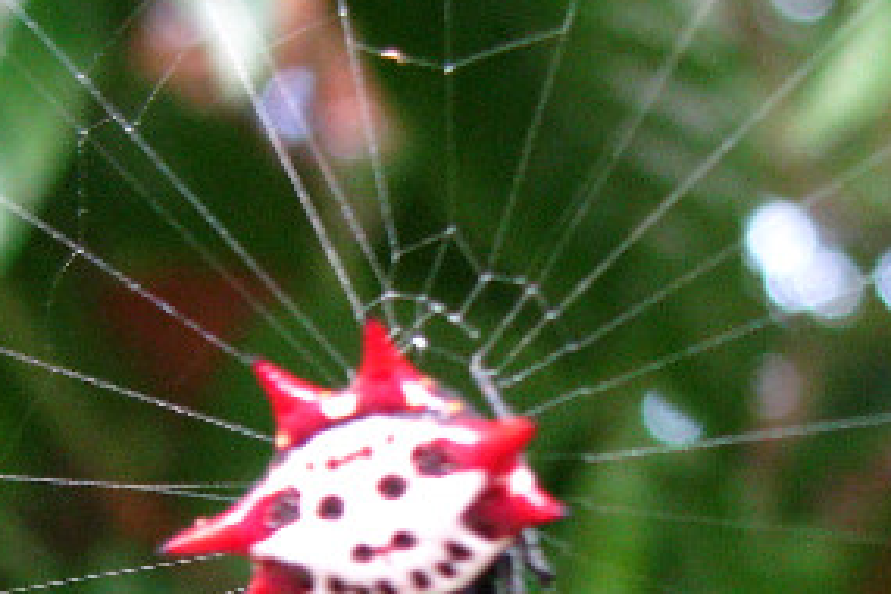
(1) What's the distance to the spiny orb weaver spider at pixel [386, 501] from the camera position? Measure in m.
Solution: Approx. 0.071 m
